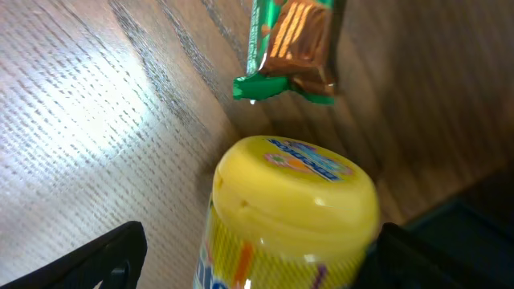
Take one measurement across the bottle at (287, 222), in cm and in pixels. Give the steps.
Real span ≈ 5.0 cm
Edges: (209, 207), (372, 239)
Span in pixels = sqrt((372 - 209)^2 + (239 - 207)^2) = 166 px
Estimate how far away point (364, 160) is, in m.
0.124
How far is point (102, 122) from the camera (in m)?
0.113
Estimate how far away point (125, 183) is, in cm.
12.3
